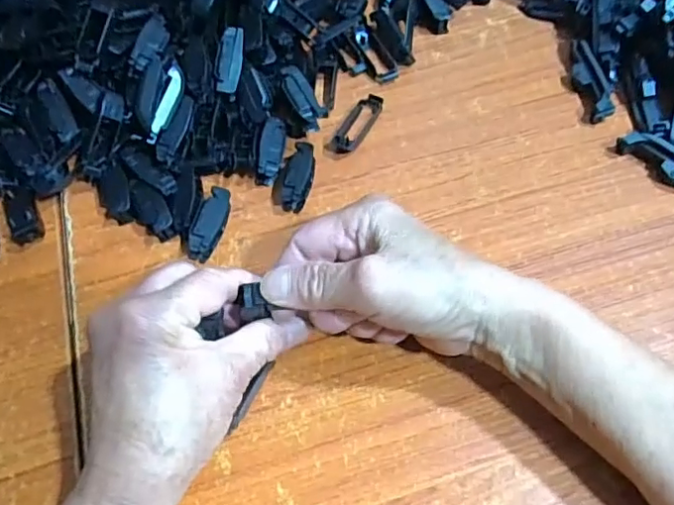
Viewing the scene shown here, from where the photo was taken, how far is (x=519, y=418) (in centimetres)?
31.4

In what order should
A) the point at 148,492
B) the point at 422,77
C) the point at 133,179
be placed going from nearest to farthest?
the point at 148,492 → the point at 133,179 → the point at 422,77

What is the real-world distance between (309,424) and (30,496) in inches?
5.94

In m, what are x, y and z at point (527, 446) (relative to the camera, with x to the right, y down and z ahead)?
(0.100, 0.102, 0.306)

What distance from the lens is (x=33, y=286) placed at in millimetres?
370

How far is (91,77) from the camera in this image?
1.272 feet

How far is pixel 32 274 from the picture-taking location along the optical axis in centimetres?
37.3

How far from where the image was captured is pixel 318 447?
309 millimetres

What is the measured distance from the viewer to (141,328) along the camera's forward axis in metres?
0.262

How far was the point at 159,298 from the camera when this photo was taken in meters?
0.273

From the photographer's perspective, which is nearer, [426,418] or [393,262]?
[393,262]

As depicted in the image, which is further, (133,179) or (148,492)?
(133,179)

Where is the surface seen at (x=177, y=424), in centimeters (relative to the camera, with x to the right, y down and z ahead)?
(-7.1, 7.7, 25.9)

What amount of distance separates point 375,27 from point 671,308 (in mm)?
296

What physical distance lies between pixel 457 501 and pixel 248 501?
0.348 feet

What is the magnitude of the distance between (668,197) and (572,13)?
170mm

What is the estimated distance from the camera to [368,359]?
0.333 metres

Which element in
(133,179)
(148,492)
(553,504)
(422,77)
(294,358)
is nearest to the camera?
(148,492)

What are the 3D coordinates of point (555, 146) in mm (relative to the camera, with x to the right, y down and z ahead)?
(153, -75, 407)

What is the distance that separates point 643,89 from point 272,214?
10.81 inches

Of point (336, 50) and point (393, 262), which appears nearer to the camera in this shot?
point (393, 262)

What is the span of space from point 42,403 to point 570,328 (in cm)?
28.6

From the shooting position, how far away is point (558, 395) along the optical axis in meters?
0.273
